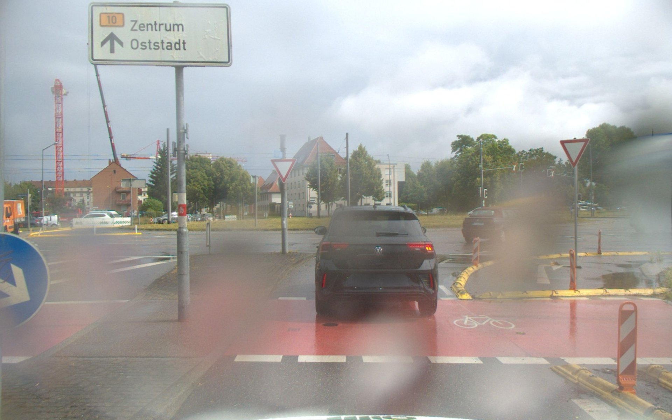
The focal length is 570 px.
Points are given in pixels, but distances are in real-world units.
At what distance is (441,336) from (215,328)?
2947 mm

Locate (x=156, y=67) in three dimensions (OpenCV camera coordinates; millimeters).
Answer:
(-2490, -1788, 7613)

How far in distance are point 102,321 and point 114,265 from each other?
341mm

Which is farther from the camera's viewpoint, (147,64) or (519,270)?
(519,270)

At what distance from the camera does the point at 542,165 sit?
49.4ft

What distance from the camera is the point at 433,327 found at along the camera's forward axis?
7427 mm

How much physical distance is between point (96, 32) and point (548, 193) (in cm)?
1339

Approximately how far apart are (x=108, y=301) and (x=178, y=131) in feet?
14.9

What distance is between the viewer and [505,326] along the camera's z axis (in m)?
7.30

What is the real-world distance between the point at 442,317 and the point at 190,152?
406 cm

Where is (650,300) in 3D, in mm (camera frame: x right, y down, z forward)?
(5216, 1510, 9556)

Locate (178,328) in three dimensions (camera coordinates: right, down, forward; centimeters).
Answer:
(-213, 152, 739)

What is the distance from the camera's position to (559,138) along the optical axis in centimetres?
1482

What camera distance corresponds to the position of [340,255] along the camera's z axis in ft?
24.9

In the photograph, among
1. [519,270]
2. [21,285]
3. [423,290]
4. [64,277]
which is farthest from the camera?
[519,270]

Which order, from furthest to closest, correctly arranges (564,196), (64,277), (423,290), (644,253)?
(644,253) > (564,196) > (423,290) > (64,277)

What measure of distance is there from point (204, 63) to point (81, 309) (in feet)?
16.0

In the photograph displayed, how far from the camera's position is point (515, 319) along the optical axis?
25.6ft

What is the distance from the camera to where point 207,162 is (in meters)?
7.90

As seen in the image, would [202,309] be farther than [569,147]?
No

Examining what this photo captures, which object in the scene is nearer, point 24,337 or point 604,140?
point 24,337

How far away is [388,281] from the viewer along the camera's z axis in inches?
293

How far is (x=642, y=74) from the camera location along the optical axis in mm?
4008
